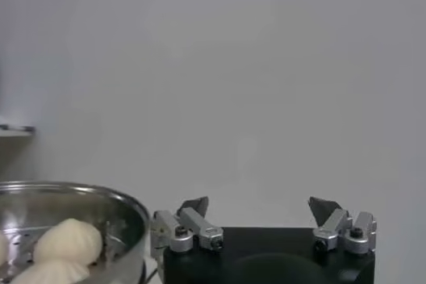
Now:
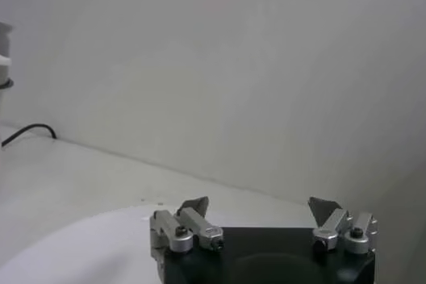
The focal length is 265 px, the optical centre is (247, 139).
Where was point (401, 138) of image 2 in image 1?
out of view
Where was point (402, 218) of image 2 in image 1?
out of view
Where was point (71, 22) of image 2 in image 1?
[198, 162]
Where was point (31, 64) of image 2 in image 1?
[165, 197]
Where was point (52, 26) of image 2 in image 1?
[183, 165]
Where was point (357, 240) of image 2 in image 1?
on the gripper
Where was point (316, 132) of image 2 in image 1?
out of view
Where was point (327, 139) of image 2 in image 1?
out of view
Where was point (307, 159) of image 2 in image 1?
out of view
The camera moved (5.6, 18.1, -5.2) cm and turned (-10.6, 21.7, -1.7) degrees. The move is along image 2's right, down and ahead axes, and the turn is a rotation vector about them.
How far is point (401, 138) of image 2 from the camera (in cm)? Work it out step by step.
Same point in image 1: out of view, so can't triangulate
Depth ≈ 50.8 cm
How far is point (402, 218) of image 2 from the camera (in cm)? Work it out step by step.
Same point in image 1: out of view, so can't triangulate
Depth ≈ 54.2 cm
